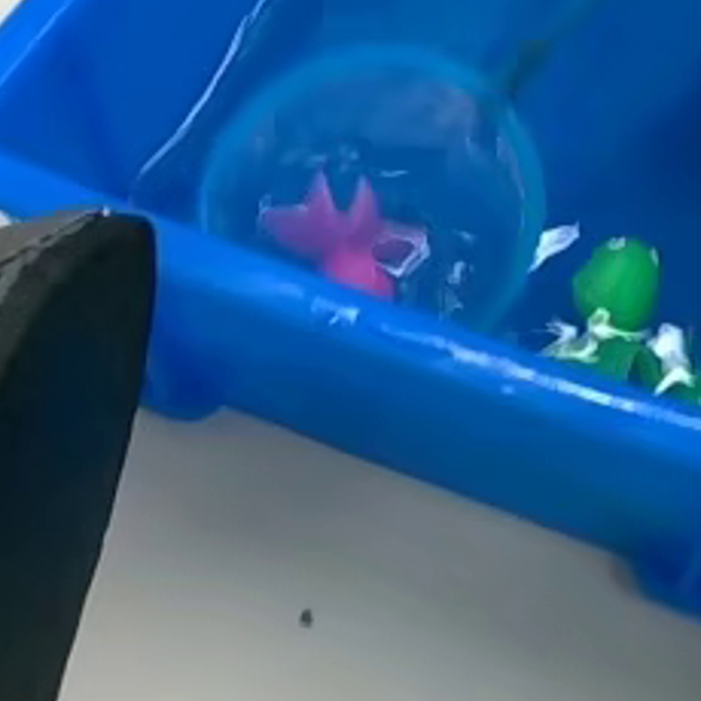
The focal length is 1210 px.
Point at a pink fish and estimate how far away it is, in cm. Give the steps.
Location: (358, 248)
Opposite edges: (305, 197), (398, 276)
Size in the image = √((398 - 305)² + (276 - 197)²) = 122 px
True size ≈ 2.8 cm
Distance = focal length · true size / size in the image = 1210 · 2.8 / 122 = 27.8 cm
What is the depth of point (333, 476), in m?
0.25
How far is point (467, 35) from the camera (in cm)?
31.4
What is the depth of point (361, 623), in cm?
23.7
